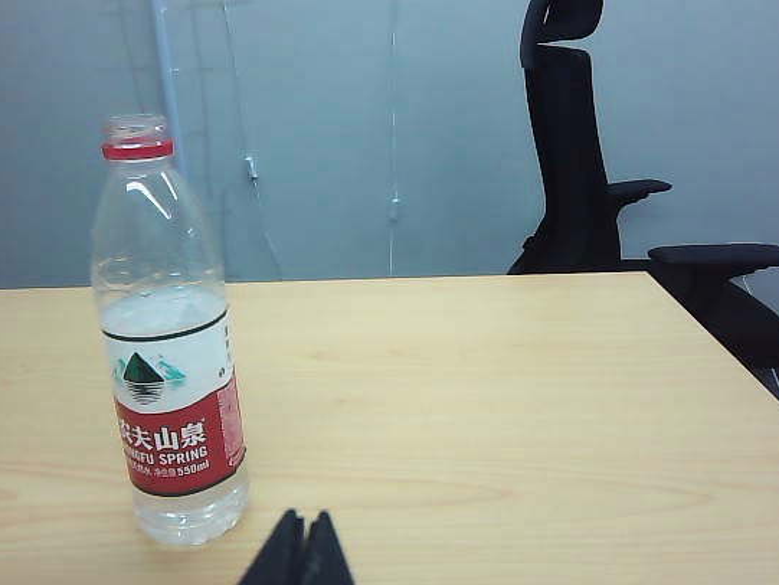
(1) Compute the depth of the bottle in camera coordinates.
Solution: Around 12.2 in.
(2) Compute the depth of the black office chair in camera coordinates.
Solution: Around 47.4 in.
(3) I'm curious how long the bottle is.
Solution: Around 8.8 in.
